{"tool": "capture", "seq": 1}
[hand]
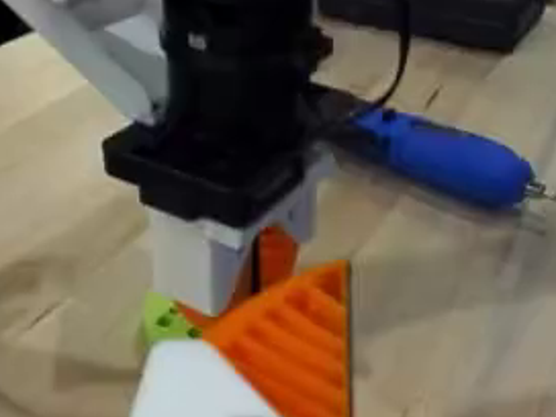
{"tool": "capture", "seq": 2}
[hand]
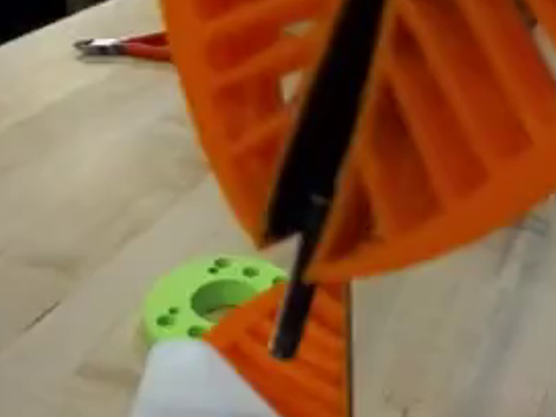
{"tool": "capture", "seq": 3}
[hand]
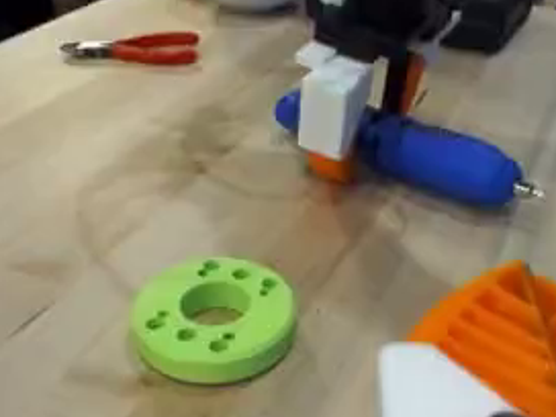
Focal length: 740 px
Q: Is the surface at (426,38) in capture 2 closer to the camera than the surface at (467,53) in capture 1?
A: Yes.
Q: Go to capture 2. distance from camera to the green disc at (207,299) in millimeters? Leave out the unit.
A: 428
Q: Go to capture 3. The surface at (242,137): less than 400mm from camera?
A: No.
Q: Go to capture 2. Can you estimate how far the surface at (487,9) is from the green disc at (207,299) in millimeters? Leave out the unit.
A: 341
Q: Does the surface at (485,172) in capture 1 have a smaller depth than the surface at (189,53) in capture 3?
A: Yes.
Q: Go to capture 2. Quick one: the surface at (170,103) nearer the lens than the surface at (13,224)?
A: No.
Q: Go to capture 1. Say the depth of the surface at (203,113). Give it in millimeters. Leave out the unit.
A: 300
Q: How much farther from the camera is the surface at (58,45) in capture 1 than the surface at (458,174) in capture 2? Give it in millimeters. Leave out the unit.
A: 210
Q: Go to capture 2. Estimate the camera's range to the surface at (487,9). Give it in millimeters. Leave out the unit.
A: 103
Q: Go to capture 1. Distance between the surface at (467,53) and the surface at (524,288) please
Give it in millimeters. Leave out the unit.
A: 399
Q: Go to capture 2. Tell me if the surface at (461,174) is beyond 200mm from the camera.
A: No.
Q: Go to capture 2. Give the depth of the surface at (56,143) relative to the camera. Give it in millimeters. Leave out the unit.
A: 609
